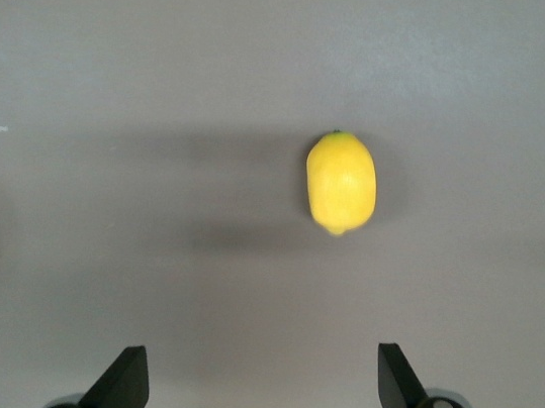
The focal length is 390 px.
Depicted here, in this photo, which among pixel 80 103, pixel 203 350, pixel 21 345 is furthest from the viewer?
pixel 21 345

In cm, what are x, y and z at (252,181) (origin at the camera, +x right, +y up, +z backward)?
(-1.9, 2.2, -38.5)

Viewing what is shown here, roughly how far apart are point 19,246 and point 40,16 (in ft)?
0.798

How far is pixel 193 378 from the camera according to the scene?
45.5 centimetres

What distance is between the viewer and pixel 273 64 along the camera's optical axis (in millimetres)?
354

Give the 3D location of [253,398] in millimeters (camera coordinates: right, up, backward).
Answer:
(-22, -226, -450)

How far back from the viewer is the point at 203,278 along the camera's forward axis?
42.0cm

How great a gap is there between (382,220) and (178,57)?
0.809 ft

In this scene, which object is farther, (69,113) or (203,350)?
(203,350)

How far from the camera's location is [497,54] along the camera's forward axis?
1.063 feet

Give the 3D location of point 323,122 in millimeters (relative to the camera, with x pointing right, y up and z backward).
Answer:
(47, 75, -361)

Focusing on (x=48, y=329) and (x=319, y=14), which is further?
(x=48, y=329)

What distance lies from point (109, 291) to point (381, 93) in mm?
355

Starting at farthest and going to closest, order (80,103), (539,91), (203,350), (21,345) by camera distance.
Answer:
(21,345), (203,350), (80,103), (539,91)

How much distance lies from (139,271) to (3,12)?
0.280 metres

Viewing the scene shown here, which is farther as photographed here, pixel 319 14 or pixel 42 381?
pixel 42 381

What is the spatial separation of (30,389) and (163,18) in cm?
46.8

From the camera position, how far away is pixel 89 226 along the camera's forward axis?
42.5 cm

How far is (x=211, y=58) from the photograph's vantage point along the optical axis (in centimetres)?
36.1

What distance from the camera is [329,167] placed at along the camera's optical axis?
316 mm

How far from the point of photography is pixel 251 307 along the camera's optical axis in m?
0.421

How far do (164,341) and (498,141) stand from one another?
0.404 meters

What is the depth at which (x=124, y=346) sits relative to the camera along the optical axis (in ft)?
1.493
